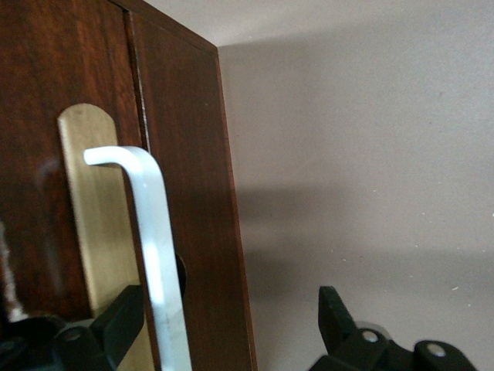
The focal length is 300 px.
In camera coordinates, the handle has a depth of 127 mm.
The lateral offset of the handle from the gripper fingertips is 36 mm left.
